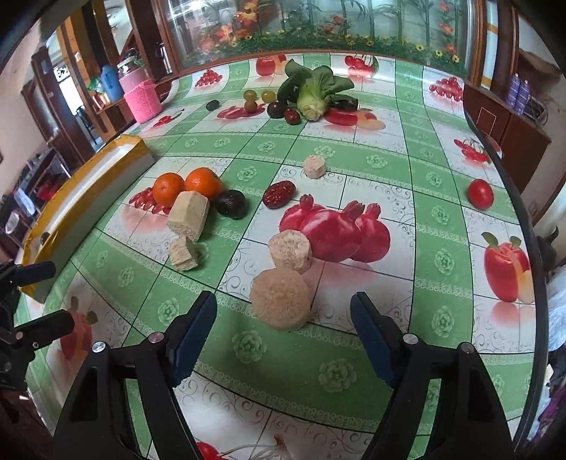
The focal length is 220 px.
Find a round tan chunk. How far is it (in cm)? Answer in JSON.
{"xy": [279, 297], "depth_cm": 11.2}
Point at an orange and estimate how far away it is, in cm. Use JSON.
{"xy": [169, 184], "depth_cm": 18.2}
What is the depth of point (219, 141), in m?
0.266
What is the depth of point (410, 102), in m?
0.296
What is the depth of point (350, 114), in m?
0.275
